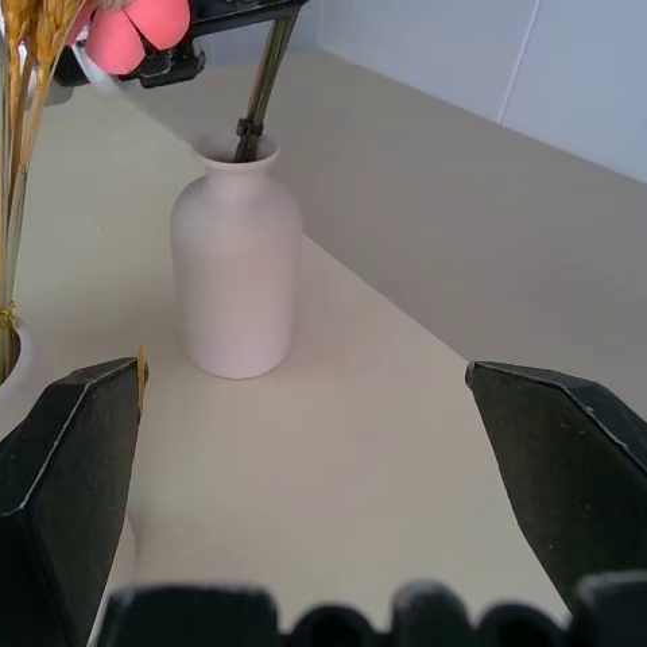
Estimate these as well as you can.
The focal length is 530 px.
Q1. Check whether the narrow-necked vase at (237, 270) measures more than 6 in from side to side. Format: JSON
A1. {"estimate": false}

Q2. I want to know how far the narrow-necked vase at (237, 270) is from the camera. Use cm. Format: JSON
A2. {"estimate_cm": 28.8}

